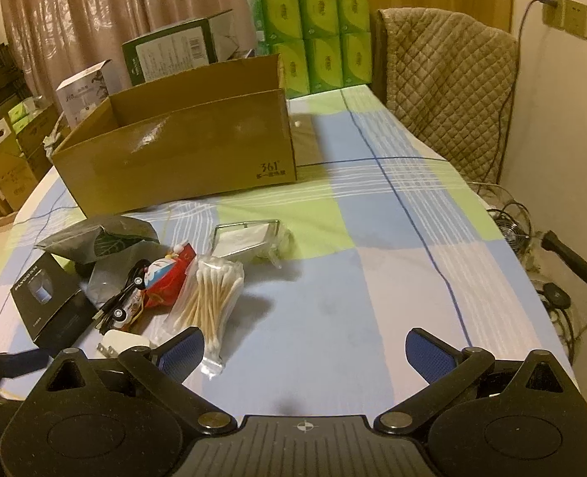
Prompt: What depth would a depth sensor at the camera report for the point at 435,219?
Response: 12.8 in

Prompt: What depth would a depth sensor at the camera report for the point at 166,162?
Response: 14.0 in

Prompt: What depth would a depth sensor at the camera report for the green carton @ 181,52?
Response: 20.3 in

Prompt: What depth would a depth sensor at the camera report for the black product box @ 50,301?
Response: 9.5 in

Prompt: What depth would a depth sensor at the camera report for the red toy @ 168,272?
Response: 10.1 in

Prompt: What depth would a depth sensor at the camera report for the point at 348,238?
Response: 12.5 in

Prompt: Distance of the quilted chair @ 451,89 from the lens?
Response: 26.6 in

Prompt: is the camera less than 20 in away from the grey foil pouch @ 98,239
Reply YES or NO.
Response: YES

